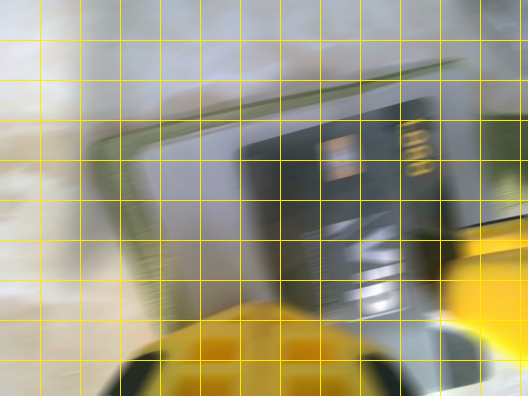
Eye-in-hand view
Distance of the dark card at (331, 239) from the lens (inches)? 3.7 inches
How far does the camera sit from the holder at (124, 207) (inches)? 3.2 inches
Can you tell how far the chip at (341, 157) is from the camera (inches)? 3.7 inches
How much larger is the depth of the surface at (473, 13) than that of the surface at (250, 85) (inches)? 2.2 inches
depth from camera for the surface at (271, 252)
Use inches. 3.6 inches
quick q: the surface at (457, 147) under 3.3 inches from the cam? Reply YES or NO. NO
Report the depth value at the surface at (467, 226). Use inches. 4.1 inches
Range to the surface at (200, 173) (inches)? 3.3 inches
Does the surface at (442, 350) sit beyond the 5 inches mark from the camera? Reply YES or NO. NO
